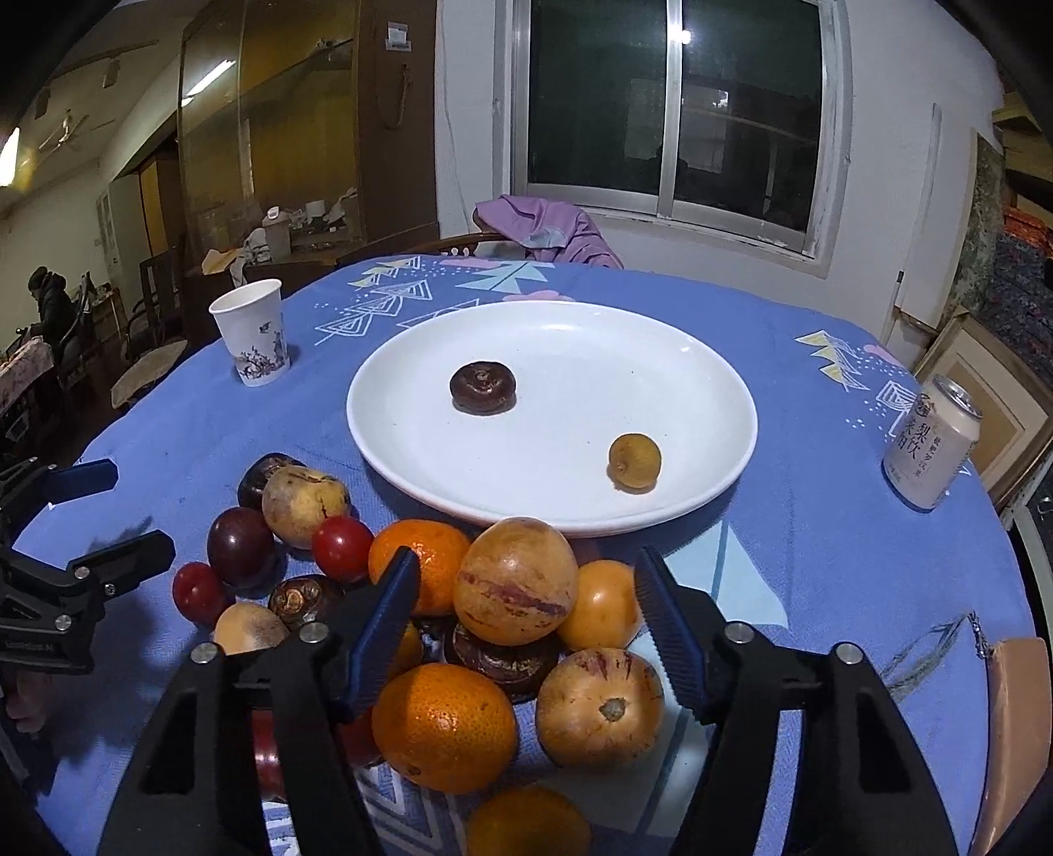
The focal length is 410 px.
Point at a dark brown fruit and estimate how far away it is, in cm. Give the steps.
Position in the image: (482, 387)
Opposite edges: (449, 388), (516, 388)
Size in pixels = 516 - 449 = 67 px
Real size ≈ 4.3 cm
Distance = focal length * real size / size in pixels = 410 * 4.3 / 67 = 26.3 cm
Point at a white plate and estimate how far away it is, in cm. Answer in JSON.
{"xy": [698, 369], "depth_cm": 27.9}
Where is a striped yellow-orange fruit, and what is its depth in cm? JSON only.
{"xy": [515, 581], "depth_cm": 11.2}
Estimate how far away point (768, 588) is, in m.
0.169
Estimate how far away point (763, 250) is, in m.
1.044
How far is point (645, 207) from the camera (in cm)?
119.4
